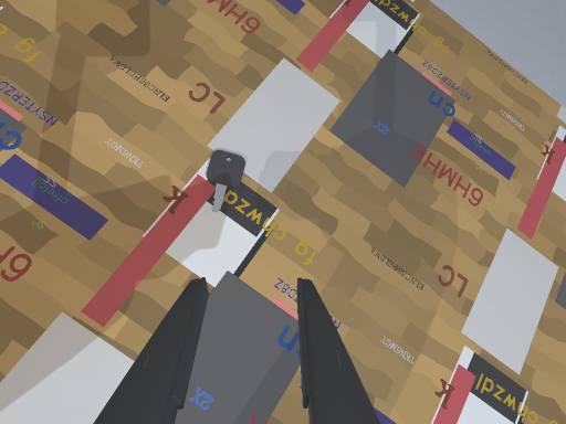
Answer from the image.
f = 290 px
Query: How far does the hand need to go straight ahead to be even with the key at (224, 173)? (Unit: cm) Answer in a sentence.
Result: The forward offset of the key at (224, 173) from the gripper's fingertips along the gripper's axis is 10.9 centimeters.
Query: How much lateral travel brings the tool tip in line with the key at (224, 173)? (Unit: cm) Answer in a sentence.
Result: To be in line with the key at (224, 173), the fingertips should slide 2.9 centimeters left.
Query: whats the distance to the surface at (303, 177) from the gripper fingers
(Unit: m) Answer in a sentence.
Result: Measured at the fingertips, my distance to the surface at (303, 177) is 0.126 meters.
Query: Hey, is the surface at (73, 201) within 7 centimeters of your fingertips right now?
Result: no
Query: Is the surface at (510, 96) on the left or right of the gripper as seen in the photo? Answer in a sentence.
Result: Relative to the gripper, the surface at (510, 96) is on the right.
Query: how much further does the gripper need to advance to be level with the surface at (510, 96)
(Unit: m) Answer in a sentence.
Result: The remaining forward travel before the fingers are even with the surface at (510, 96) is 0.217 meters.
